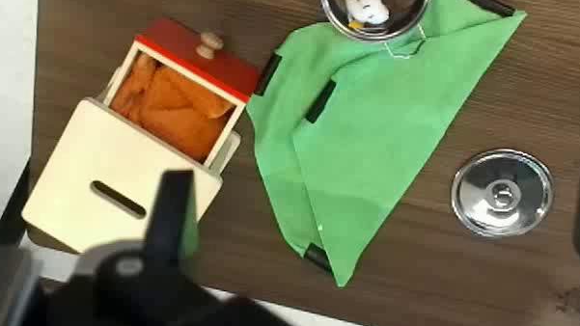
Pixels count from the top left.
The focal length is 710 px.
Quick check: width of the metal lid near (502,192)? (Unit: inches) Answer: Roughly 3.9 in.
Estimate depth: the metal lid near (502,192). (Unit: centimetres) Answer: About 70.5 cm.
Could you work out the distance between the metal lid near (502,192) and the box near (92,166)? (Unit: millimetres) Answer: Roughly 401 mm.
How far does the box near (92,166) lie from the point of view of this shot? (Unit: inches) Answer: Looks like 26.2 in.
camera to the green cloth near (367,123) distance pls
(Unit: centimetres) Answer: 70.2 cm, roughly.
